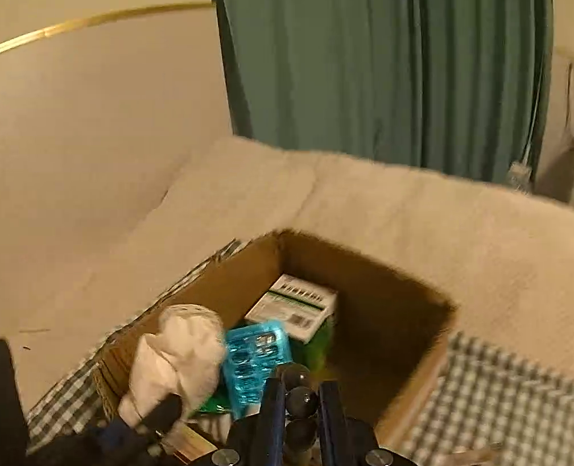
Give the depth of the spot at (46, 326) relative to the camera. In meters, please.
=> 0.517 m
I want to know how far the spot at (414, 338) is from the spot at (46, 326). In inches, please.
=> 23.9 in
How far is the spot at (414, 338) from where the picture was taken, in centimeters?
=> 31.8 cm
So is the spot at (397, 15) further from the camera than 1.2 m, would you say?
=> yes
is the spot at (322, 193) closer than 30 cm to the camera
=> no
